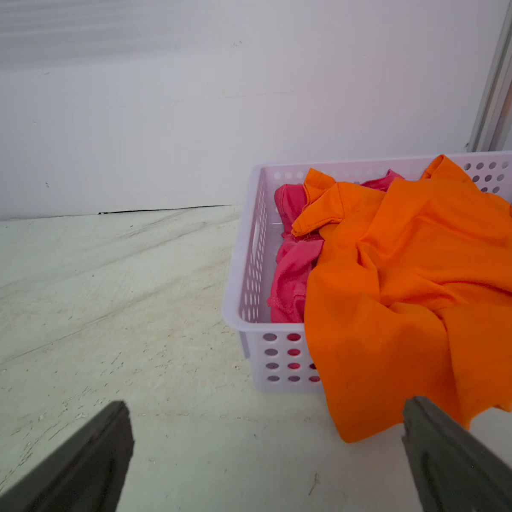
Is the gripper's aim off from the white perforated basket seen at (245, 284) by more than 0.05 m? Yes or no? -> No
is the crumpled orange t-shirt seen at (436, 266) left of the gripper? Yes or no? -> No
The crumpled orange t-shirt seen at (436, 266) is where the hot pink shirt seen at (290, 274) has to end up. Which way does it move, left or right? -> Right
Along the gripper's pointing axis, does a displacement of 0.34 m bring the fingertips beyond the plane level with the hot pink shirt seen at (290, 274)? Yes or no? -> Yes
